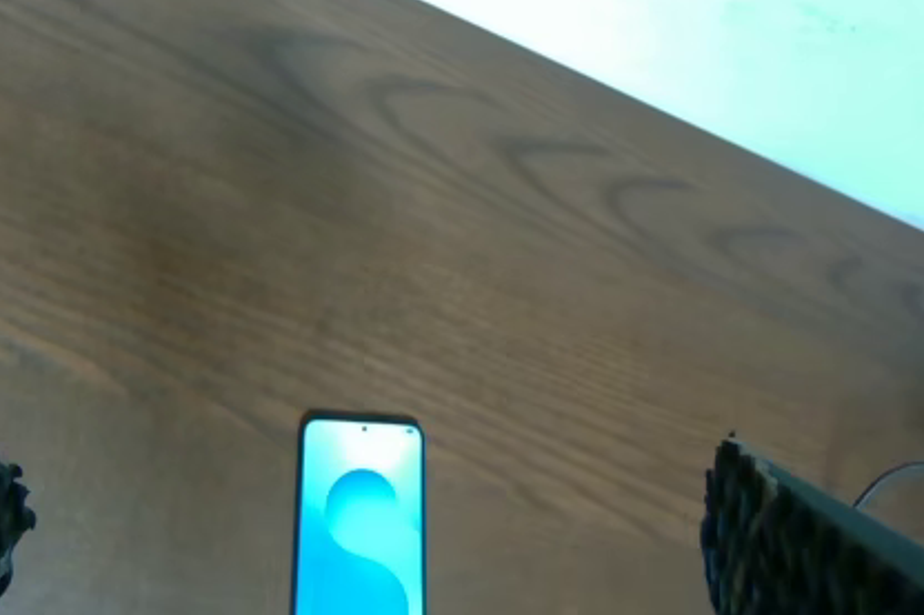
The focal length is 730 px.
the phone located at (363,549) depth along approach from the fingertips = 21 cm
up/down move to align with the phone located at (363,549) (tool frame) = down 25 cm
